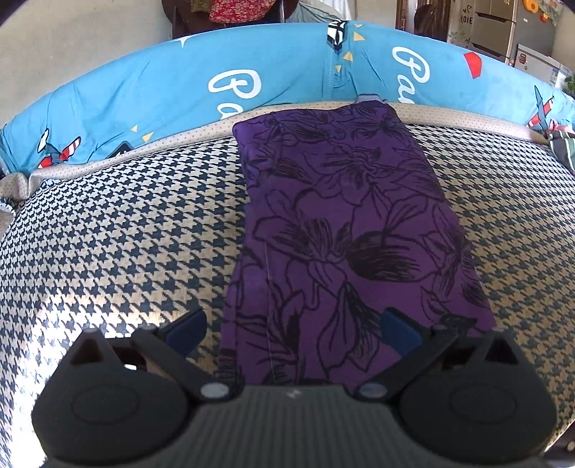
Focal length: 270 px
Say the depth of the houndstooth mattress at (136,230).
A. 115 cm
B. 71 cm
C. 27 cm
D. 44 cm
C.
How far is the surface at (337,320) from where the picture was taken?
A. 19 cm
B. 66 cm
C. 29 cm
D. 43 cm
A.
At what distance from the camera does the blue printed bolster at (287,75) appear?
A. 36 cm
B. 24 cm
A.
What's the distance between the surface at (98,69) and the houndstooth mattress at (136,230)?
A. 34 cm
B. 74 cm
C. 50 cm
A.
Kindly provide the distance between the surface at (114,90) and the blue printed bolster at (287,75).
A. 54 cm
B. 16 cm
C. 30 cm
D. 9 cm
C.
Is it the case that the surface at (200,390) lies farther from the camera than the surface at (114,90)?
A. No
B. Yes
A.
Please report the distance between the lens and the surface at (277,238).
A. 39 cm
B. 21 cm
B.
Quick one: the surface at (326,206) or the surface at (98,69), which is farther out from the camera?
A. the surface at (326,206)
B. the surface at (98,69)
B.
